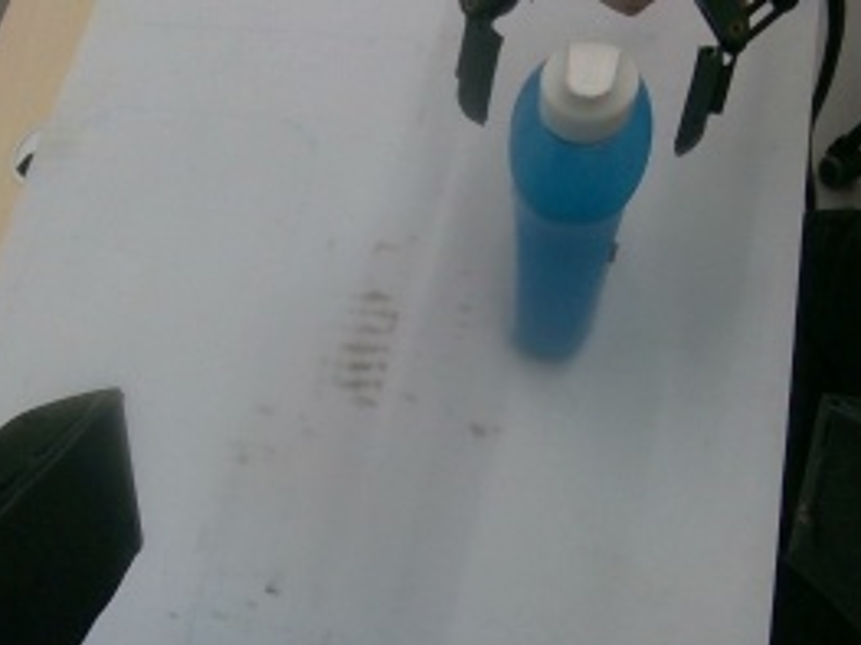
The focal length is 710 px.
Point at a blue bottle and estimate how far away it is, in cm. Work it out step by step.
Position in the image: (584, 112)
Edge pixels: (515, 201), (626, 201)
Apparent span = 626 - 515 = 111 px
Real span ≈ 4.0 cm
Distance = focal length * real span / apparent span = 710 * 4.0 / 111 = 25.6 cm
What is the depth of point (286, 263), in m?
0.448
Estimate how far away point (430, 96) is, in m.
0.469
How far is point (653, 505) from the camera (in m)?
0.379
